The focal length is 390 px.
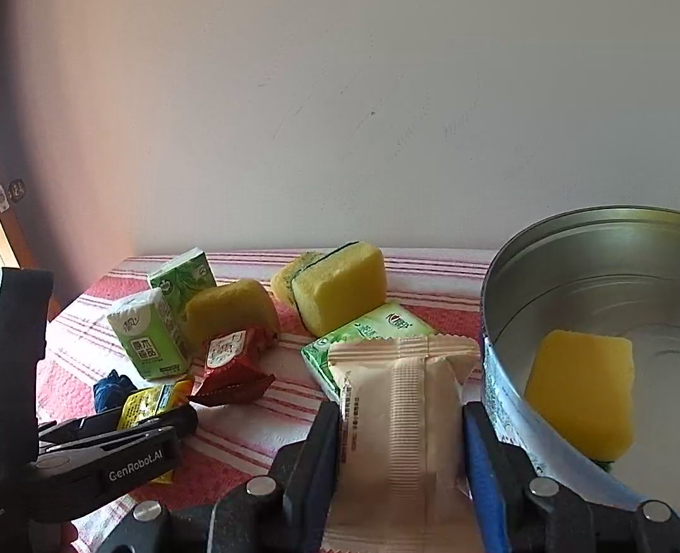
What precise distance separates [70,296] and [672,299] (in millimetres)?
1192

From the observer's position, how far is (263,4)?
0.324 m

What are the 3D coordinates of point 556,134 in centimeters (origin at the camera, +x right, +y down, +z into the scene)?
(18.0, -12.8, 28.1)

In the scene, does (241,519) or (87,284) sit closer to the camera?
(241,519)

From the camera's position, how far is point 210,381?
0.230 metres

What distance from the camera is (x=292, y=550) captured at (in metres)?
0.062

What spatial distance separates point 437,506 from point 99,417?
22.7cm

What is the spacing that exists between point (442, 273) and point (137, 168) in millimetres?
473

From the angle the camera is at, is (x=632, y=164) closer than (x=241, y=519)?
No

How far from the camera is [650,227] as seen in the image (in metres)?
0.232

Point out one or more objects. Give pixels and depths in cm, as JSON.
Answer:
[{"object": "yellow sponge", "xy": [581, 392], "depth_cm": 14.9}, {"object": "beige wafer packet", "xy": [404, 433], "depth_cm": 10.1}]

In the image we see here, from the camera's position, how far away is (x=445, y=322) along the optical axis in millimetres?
274

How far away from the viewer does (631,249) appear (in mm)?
241

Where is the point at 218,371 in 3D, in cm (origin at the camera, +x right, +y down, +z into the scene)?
(-7.8, 5.8, 23.1)

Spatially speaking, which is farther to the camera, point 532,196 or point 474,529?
point 532,196

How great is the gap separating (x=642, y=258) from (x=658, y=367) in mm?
100

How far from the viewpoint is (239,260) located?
459mm

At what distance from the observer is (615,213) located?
239 mm
